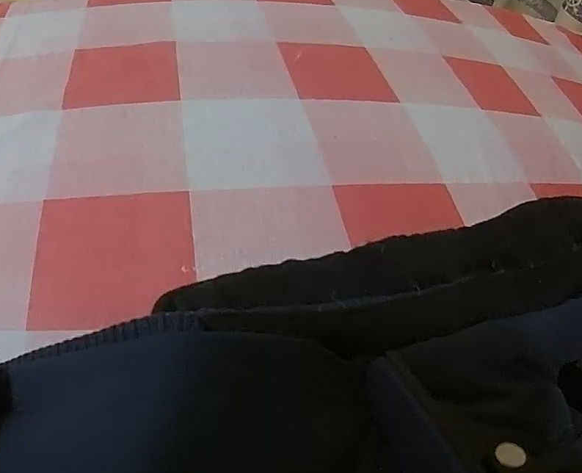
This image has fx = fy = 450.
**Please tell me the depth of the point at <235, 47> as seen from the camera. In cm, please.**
23.1 cm.

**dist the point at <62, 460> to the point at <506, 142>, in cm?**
24.6 cm.

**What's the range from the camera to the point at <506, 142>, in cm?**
22.8 cm.

